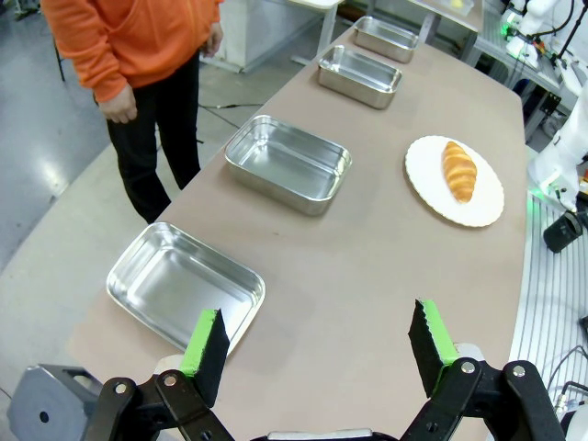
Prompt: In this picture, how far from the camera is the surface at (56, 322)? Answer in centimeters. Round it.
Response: Estimated at 116 cm.

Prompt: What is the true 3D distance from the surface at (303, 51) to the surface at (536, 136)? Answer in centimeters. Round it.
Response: About 191 cm apart.

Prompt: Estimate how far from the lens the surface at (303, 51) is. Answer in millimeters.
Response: Its depth is about 2337 mm.

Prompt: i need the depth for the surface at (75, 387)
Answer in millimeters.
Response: 720 mm or so.

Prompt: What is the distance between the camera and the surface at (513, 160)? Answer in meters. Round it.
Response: I'd estimate 0.68 m.

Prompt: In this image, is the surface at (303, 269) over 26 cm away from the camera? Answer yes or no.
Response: yes

